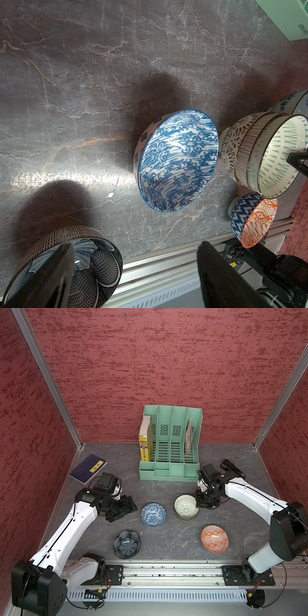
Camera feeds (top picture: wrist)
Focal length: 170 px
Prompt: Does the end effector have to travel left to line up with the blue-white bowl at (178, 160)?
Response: Nope

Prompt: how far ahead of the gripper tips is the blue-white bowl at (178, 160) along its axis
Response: 157 millimeters

